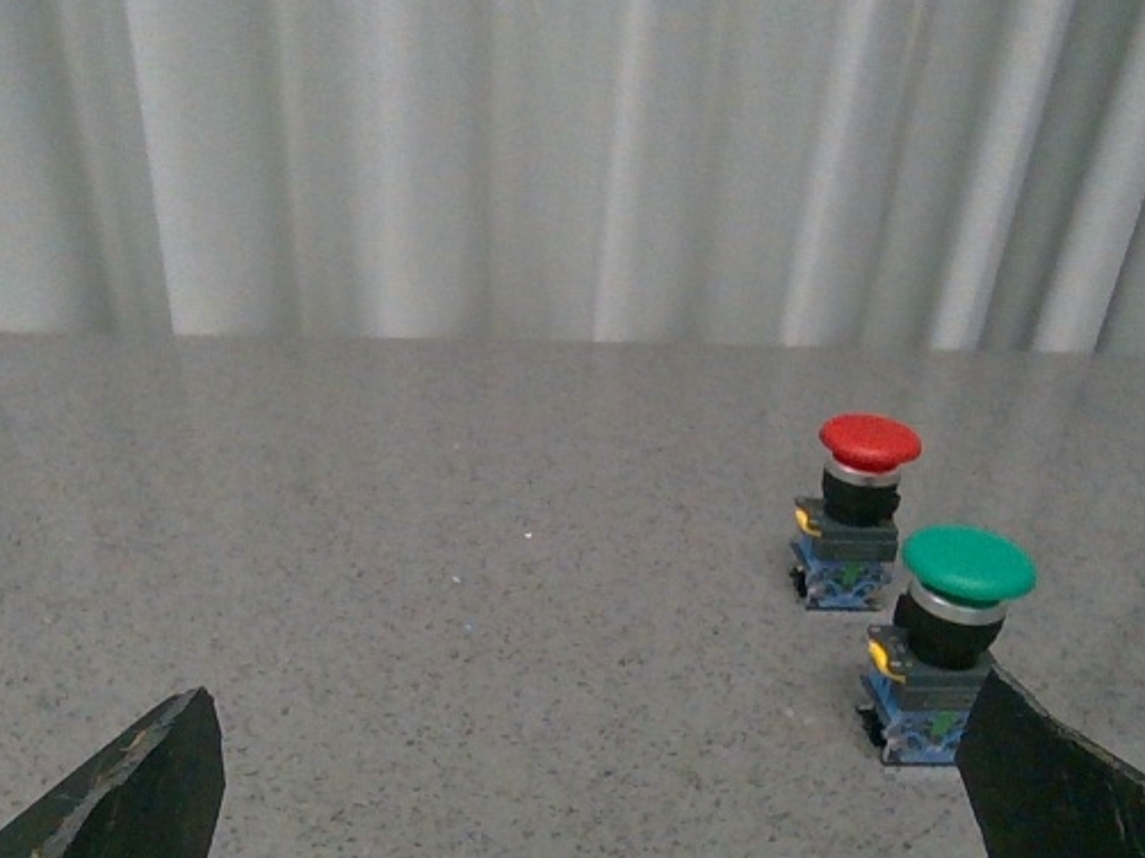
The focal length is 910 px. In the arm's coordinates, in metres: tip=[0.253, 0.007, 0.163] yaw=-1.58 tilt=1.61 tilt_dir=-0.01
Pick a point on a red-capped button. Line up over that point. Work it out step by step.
Red-capped button: pixel (872, 443)
Spot straight below the gripper: below the image
Offset right in the image ≈ 0.138 m
Offset up in the image ≈ 0.243 m
Image right, in the arm's axes = (cos(yaw), sin(yaw)) = (cos(-1.58), sin(-1.58)) = (-0.009, -1.000)
Image up, in the arm's axes = (-sin(yaw), cos(yaw)) = (1.000, -0.009)
Move = offset right * image right + offset up * image up = 0.138 * (-0.009, -1.000) + 0.243 * (1.000, -0.009) = (0.242, -0.140) m
New position = tip + move = (0.253, 0.007) + (0.242, -0.140) = (0.495, -0.133) m
Distance to move = sqrt(0.242^2 + (-0.140)^2) = 0.280 m
Lined up to begin with (within 0.02 m)? 0.280 >= 0.02, so no
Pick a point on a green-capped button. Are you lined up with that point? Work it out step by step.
Green-capped button: pixel (970, 564)
Spot straight below the gripper: below the image
Offset right in the image ≈ 0.136 m
Offset up in the image ≈ 0.155 m
Image right, in the arm's axes = (cos(yaw), sin(yaw)) = (cos(-1.58), sin(-1.58)) = (-0.009, -1.000)
Image up, in the arm's axes = (-sin(yaw), cos(yaw)) = (1.000, -0.009)
Move = offset right * image right + offset up * image up = 0.136 * (-0.009, -1.000) + 0.155 * (1.000, -0.009) = (0.154, -0.137) m
New position = tip + move = (0.253, 0.007) + (0.154, -0.137) = (0.407, -0.130) m
Distance to move = sqrt(0.154^2 + (-0.137)^2) = 0.206 m
Lined up (within 0.02 m)? 0.206 >= 0.02, so no
